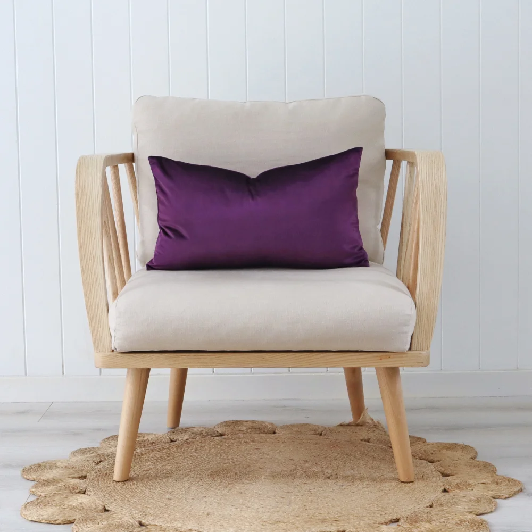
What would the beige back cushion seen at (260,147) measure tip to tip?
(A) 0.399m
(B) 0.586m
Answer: (B) 0.586m
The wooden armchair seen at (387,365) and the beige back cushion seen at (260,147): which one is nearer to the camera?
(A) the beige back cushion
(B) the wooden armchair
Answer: (B) the wooden armchair
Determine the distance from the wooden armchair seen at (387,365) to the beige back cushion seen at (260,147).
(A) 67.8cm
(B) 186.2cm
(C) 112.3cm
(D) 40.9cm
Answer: (A) 67.8cm
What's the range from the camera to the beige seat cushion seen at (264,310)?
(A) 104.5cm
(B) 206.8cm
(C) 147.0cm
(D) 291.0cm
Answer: (B) 206.8cm
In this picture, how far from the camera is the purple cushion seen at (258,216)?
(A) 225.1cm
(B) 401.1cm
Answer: (A) 225.1cm
